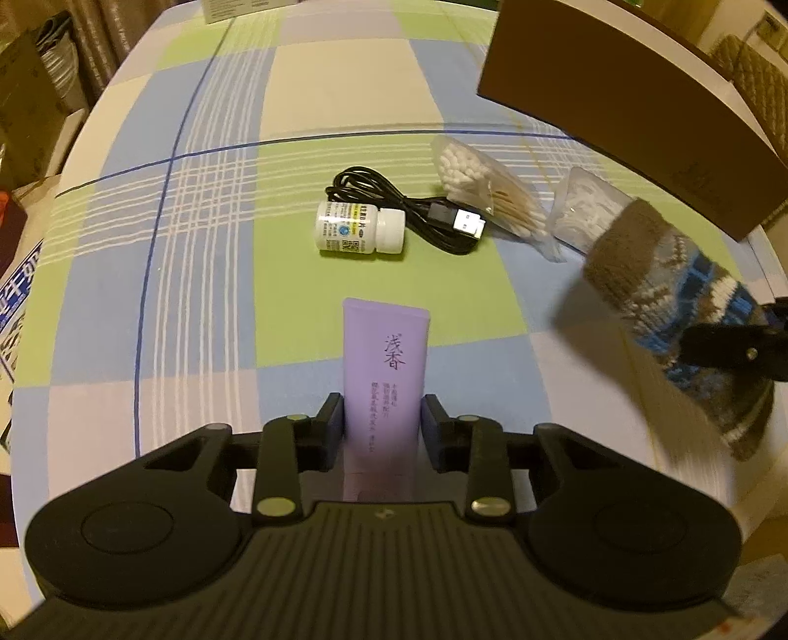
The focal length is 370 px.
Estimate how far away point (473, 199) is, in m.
0.19
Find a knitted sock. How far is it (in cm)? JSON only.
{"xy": [646, 270], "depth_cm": 13.0}
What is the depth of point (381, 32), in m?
0.33
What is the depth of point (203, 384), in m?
0.17
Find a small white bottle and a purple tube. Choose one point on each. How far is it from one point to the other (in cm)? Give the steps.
Small white bottle: at (354, 227), depth ≈ 18.9 cm
Purple tube: at (384, 336), depth ≈ 12.2 cm
Gap in the image plane ≈ 5.5 cm
Depth gap = 18.9 − 12.2 = 6.7 cm
Straight-line distance = √(gap in the image plane² + depth gap²) = √(5.5² + 6.7²) = 8.7 cm
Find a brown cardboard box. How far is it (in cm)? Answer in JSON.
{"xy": [625, 89], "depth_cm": 21.2}
